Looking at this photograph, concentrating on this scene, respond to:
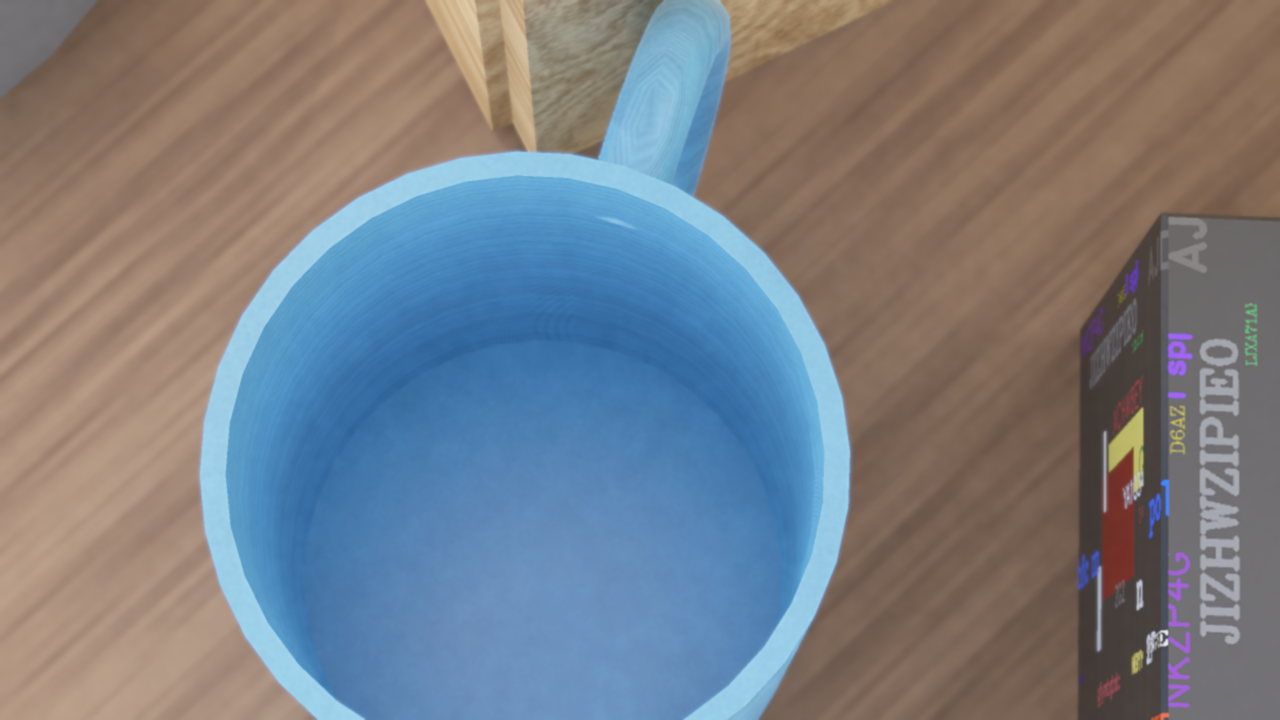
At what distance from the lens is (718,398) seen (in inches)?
16.69

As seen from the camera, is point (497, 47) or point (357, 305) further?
point (497, 47)

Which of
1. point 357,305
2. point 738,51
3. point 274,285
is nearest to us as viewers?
point 274,285

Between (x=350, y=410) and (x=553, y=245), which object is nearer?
(x=553, y=245)

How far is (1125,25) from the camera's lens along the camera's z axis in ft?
1.486

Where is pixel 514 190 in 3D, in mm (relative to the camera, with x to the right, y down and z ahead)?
(-15, -21, 356)

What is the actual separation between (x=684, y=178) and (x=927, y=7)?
0.061 m

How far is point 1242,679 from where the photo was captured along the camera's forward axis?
0.362 metres

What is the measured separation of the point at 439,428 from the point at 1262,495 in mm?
128

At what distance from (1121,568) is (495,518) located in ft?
0.309

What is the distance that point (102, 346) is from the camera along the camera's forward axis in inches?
17.33

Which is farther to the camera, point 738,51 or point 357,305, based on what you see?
point 738,51

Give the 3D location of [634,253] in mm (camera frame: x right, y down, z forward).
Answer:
(-1, -14, 376)

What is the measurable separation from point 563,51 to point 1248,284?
0.098 m

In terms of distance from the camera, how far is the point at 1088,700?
0.419m

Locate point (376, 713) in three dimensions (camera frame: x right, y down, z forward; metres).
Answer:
(-0.039, 0.052, 0.425)

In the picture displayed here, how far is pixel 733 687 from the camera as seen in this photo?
337 mm

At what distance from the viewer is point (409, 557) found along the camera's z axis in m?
0.430

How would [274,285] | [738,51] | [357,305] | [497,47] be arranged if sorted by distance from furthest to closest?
[738,51] > [497,47] > [357,305] > [274,285]

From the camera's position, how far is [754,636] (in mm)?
428

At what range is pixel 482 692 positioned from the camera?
0.425m

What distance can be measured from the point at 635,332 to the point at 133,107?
90 mm

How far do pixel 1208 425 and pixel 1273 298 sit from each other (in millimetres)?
19
